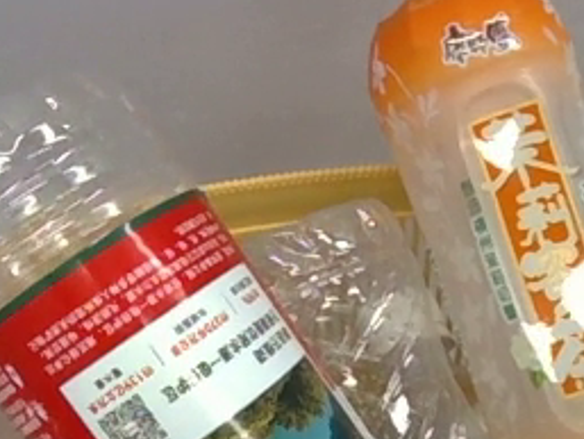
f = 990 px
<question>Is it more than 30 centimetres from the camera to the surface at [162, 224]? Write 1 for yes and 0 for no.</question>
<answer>0</answer>
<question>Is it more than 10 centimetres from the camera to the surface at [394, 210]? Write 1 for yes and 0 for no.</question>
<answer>1</answer>
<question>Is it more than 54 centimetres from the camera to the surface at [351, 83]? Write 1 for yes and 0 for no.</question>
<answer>0</answer>
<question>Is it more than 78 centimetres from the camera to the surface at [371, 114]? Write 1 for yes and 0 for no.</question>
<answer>0</answer>
